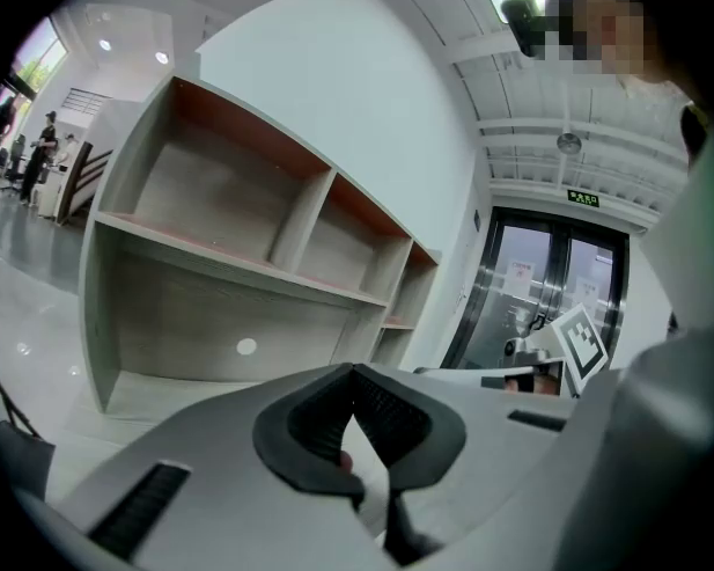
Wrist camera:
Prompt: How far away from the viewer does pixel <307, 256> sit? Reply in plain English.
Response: The distance between the lens and pixel <307, 256> is 17.1 in.

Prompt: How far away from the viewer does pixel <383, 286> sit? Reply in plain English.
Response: The distance between the lens and pixel <383, 286> is 20.8 in.

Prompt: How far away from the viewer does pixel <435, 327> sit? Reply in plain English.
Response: The distance between the lens and pixel <435, 327> is 54.6 in.

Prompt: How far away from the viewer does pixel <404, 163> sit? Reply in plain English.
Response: The distance between the lens and pixel <404, 163> is 22.6 in.

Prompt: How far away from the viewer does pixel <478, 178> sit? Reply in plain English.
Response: The distance between the lens and pixel <478, 178> is 52.1 in.

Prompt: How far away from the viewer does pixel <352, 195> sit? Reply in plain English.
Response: The distance between the lens and pixel <352, 195> is 14.3 in.

